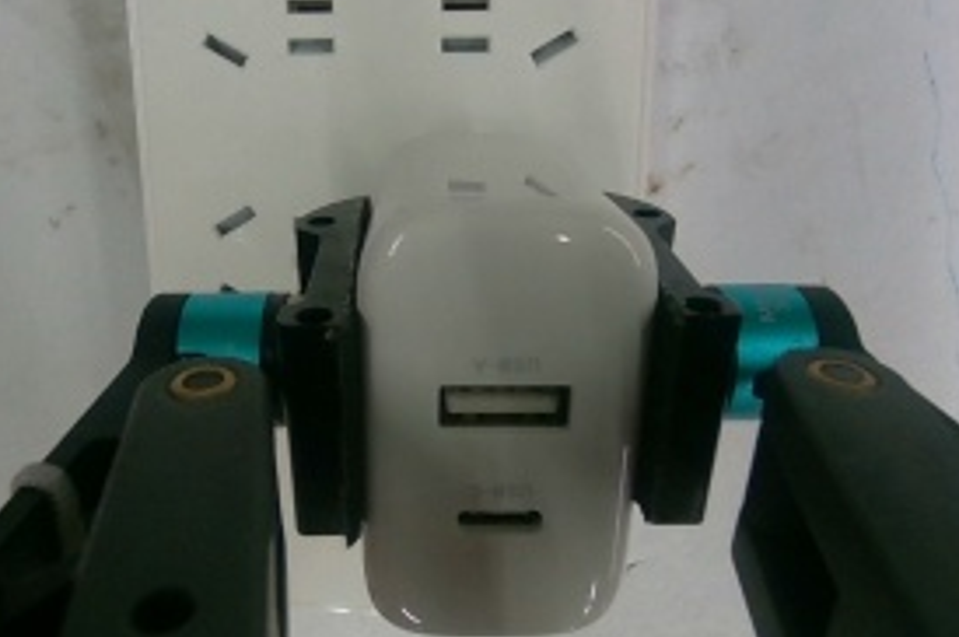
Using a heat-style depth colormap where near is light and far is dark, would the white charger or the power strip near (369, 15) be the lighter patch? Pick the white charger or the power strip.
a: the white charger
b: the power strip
a: the white charger
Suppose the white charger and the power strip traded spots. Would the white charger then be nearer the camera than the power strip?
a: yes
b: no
b: no
